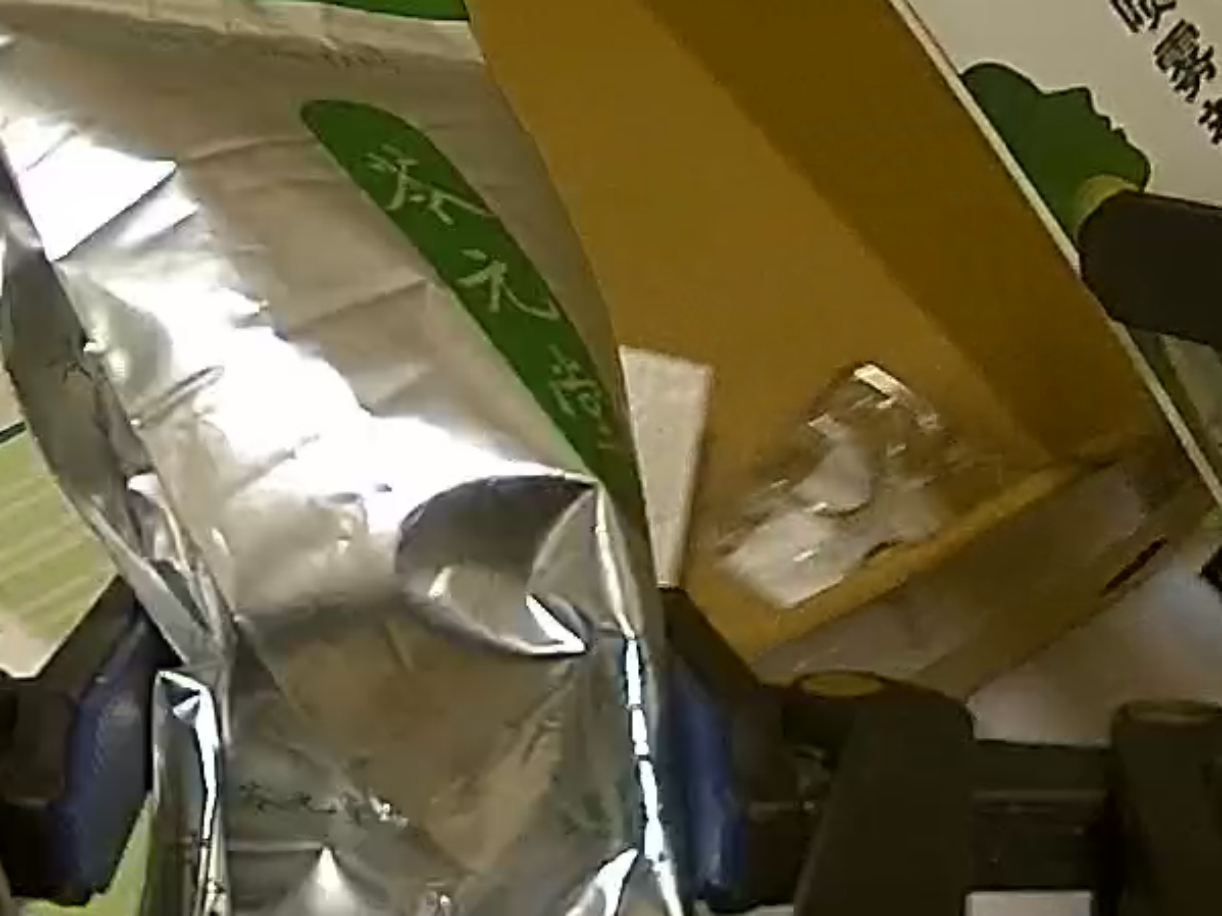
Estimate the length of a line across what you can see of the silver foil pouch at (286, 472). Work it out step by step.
Real span ≈ 5.1 cm
Endpoints: (98, 533), (612, 367)
Span in pixels = √((612 - 98)² + (533 - 367)²) = 540 px
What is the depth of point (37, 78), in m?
0.148
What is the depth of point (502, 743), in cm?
12.5
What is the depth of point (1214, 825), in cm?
7.6
